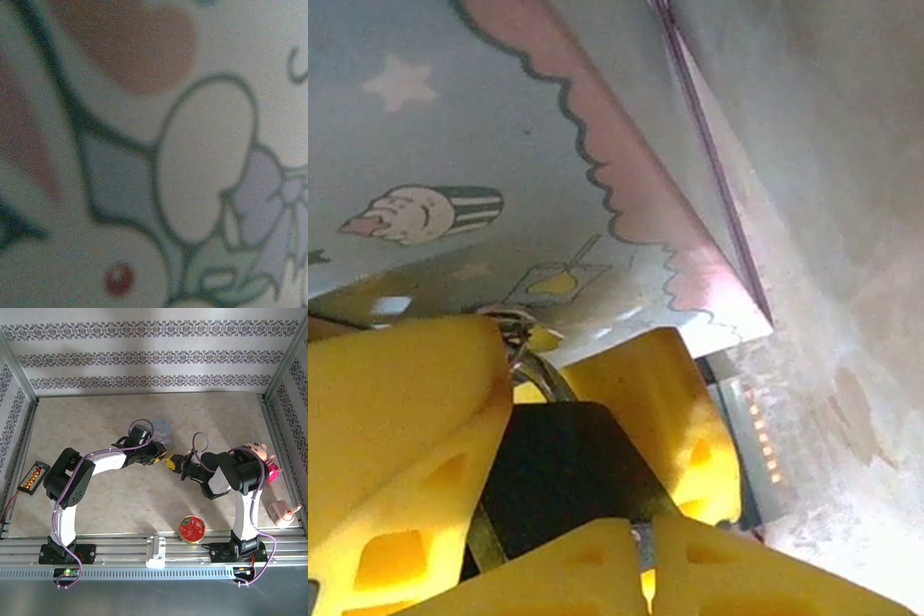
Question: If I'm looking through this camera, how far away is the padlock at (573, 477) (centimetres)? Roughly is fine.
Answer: 11 cm

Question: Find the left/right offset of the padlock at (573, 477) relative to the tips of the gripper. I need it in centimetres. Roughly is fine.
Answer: left: 1 cm

